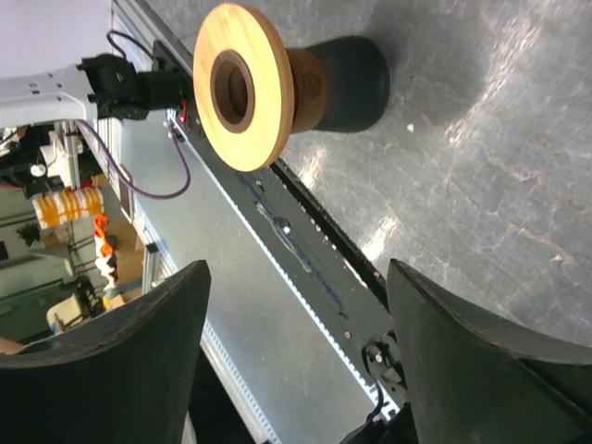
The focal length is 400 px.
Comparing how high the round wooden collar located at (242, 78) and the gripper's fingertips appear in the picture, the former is higher.
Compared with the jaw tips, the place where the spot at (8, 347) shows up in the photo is lower.
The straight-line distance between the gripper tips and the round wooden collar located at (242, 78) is 207 millimeters.
